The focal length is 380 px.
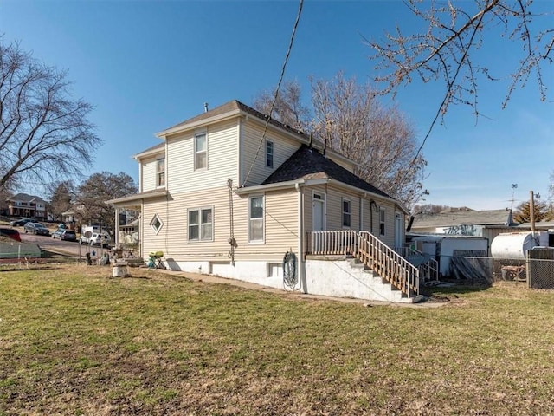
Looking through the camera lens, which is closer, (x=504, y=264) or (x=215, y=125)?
(x=215, y=125)

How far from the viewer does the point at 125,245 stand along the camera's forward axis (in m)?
29.7

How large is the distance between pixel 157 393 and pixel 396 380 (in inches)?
108

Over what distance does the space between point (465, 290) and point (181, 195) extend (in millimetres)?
11436

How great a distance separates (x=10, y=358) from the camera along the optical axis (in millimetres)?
5273

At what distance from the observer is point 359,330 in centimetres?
708

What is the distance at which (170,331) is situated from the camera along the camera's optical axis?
6.85 metres

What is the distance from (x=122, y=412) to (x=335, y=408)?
209 cm

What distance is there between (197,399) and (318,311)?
207 inches

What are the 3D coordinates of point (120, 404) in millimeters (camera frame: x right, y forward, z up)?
(-1591, 3914, -1997)

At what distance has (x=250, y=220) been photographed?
14.1 metres

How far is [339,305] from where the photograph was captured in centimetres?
987

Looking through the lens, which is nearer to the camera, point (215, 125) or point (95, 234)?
point (215, 125)

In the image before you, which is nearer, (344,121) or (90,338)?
(90,338)

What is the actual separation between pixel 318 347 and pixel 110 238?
1717 inches

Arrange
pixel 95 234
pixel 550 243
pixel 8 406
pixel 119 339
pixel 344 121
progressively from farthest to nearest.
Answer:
1. pixel 95 234
2. pixel 344 121
3. pixel 550 243
4. pixel 119 339
5. pixel 8 406

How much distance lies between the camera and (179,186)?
16.2 meters

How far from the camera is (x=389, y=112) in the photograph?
83.9ft

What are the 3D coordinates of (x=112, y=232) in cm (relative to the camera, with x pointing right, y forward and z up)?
(-2194, 5112, -328)

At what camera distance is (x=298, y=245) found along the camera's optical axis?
12742 millimetres

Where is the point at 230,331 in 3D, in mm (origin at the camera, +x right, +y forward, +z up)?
(-828, 6871, -2205)

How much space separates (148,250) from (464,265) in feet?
47.3

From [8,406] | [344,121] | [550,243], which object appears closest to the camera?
[8,406]
